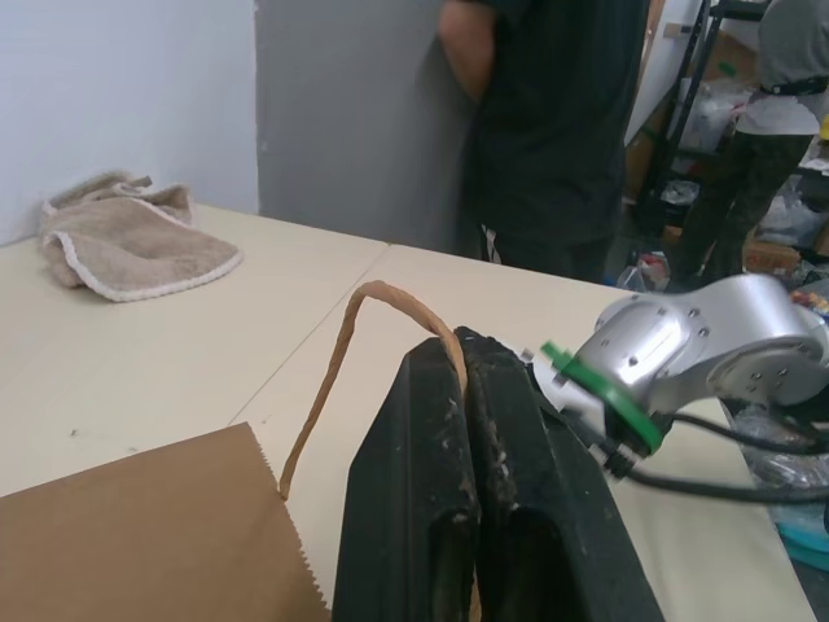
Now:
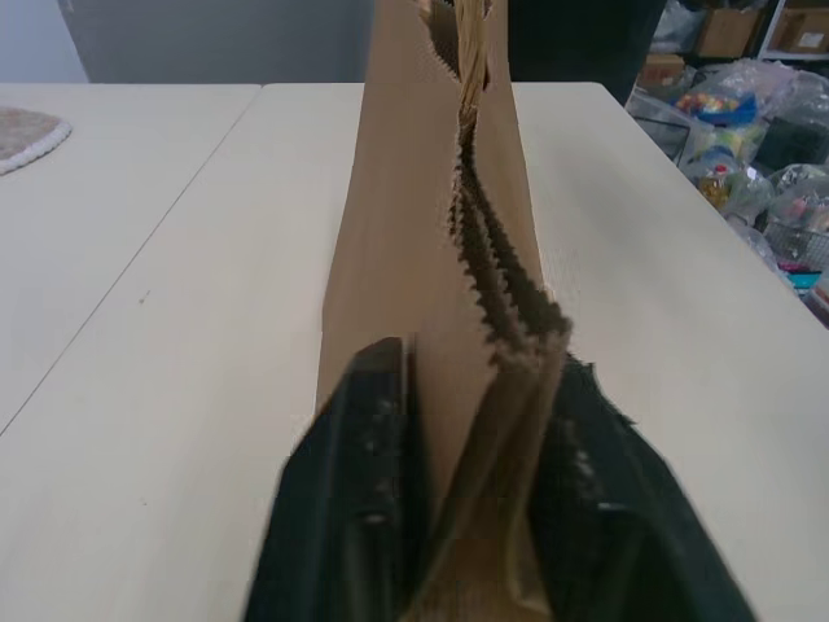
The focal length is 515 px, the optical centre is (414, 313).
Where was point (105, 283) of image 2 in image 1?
[242, 400]
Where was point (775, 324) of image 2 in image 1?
[772, 586]
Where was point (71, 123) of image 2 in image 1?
[244, 253]
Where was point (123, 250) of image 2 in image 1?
[259, 375]
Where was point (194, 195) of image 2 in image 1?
[320, 337]
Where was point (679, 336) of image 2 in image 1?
[678, 571]
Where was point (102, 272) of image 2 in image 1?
[242, 390]
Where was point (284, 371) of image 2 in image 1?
hidden
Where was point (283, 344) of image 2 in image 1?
hidden
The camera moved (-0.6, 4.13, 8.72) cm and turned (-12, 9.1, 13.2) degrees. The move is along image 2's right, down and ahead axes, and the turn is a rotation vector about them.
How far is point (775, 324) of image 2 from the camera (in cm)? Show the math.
Same point in image 1: (772, 586)
Lens distortion: small
Corrected for the turn = (772, 586) rotated by (12, -9.1, -13.2) degrees = (677, 378)
Parallax in x = 677 − 775 = -98 px
Pixels from centre = 677 − 414 = 263 px
Depth = (focal length × move right − pixels from centre × move ahead) / parallax = (515 × (-0.6) − 263 × 8.72) / (-98) = (-309 − 2293.36) / (-98) = -2602.36 / (-98) = 26.6 cm
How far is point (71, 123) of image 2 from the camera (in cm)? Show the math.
Same point in image 1: (244, 253)
Lens distortion: small
Corrected for the turn = (244, 253) rotated by (12, -9.1, -13.2) degrees = (115, 188)
Parallax in y = 188 − 123 = 65 px
Pixels from centre = 188 − 313 = -125 px
Depth = (focal length × move down − pixels from centre × move ahead) / parallax = (515 × 4.13 − (-125) × 8.72) / 65 = (2126.95 − (-1090)) / 65 = 3216.95 / 65 = 49.5 cm
